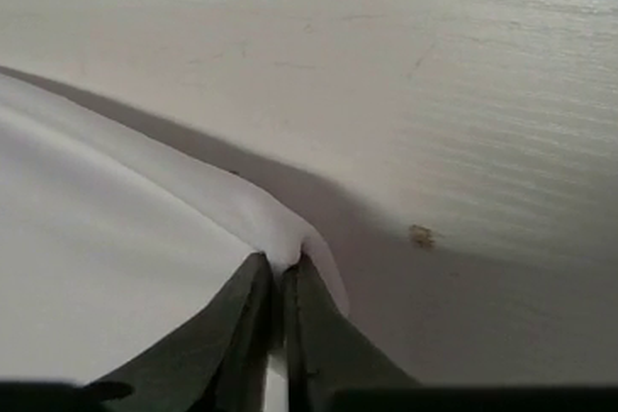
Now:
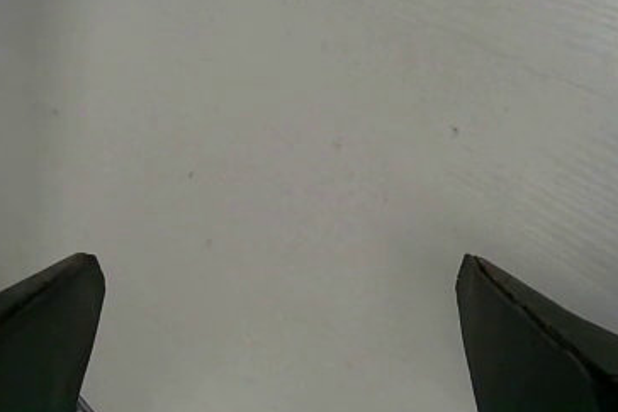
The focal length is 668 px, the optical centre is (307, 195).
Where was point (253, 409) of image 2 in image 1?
out of view
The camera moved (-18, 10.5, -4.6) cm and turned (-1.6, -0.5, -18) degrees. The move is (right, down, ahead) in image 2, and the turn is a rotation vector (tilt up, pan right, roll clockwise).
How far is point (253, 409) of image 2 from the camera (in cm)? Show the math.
Match in image 1: out of view, so can't triangulate
Depth ~ 42.1 cm
